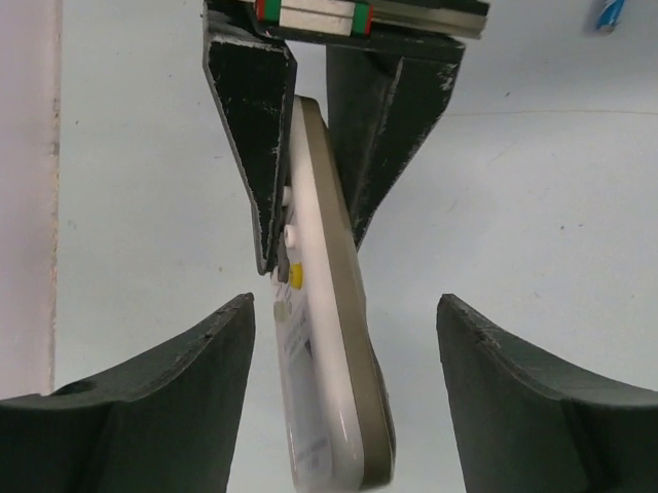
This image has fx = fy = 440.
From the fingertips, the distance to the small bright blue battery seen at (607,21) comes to 26 centimetres.
